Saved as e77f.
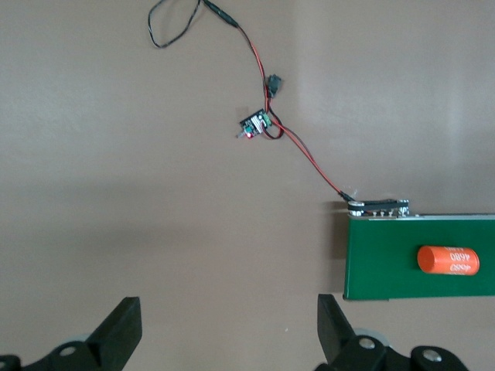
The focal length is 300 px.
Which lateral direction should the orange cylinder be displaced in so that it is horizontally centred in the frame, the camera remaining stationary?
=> Left
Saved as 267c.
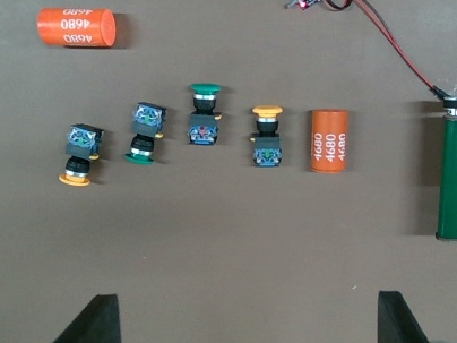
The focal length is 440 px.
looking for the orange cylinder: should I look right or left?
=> Left
